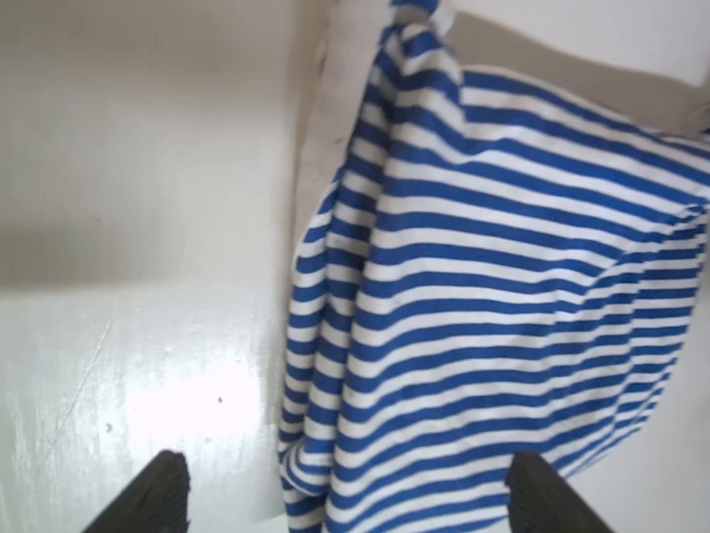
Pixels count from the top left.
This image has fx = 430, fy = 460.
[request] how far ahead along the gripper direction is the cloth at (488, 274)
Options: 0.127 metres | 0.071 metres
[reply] 0.071 metres
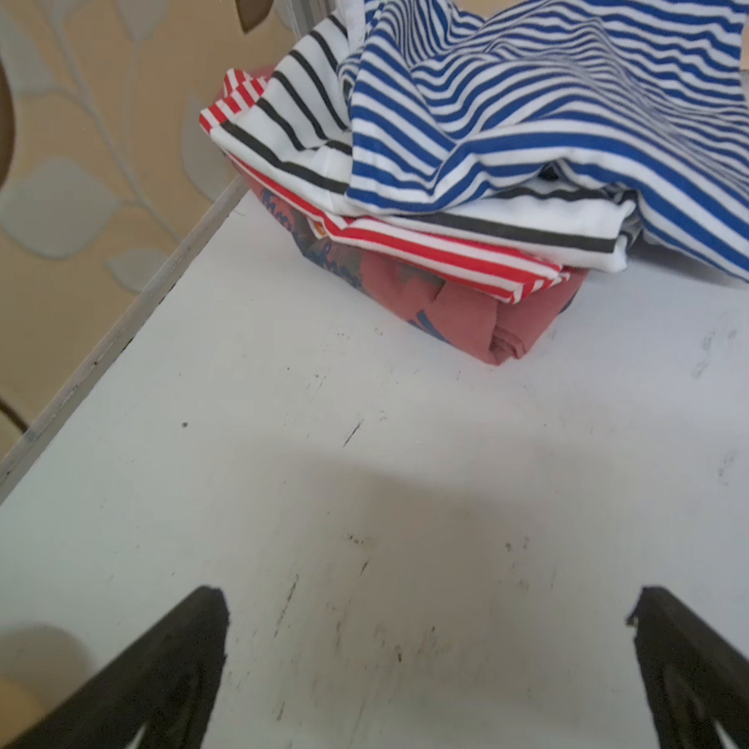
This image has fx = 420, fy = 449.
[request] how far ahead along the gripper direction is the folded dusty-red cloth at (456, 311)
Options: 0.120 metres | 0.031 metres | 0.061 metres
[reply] 0.120 metres
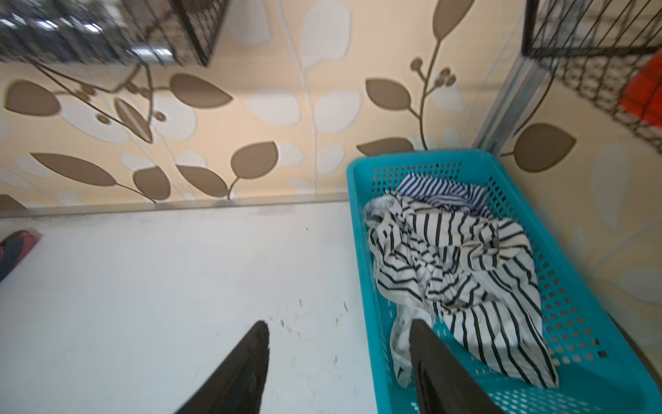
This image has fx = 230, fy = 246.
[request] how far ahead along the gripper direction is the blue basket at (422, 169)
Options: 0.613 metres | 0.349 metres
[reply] 0.349 metres
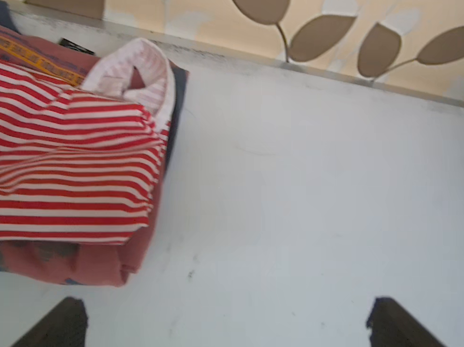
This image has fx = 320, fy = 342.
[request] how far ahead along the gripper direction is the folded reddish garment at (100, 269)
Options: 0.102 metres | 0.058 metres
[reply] 0.102 metres
